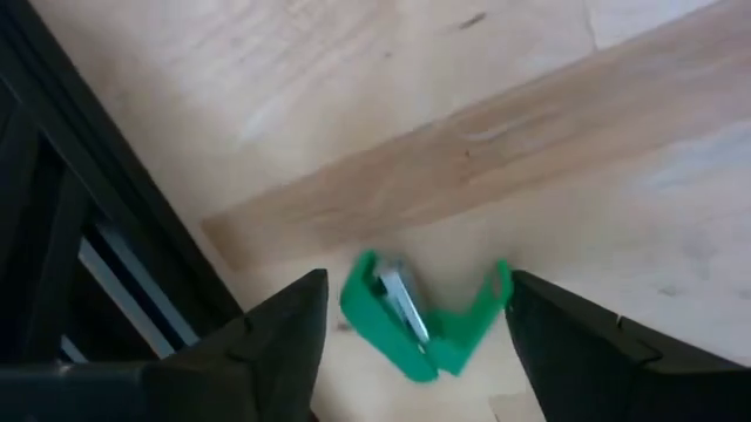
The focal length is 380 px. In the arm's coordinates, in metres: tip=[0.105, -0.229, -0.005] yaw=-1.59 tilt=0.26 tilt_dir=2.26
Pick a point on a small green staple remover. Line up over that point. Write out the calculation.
Small green staple remover: at (418, 319)
Spot straight below the gripper: (413, 281)
Offset right in the image ≈ 0.002 m
Offset up in the image ≈ -0.009 m
Image right, in the arm's axes = (cos(yaw), sin(yaw)) = (cos(-1.59), sin(-1.59)) = (-0.019, -1.000)
Image up, in the arm's axes = (-sin(yaw), cos(yaw)) = (1.000, -0.019)
Move = offset right · image right + offset up · image up = 0.002 · (-0.019, -1.000) + (-0.009) · (1.000, -0.019) = (-0.009, -0.002) m
Target = tip + move = (0.105, -0.229) + (-0.009, -0.002) = (0.096, -0.231) m
Length of the move = √((-0.009)² + (-0.002)²) = 0.009 m
Lined up before the move (within 0.02 m)? 0.009 < 0.02, so yes
